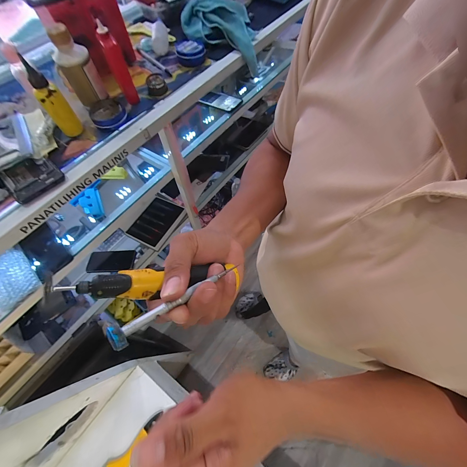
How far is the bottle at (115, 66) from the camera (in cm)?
41.5
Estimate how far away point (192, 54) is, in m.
0.505
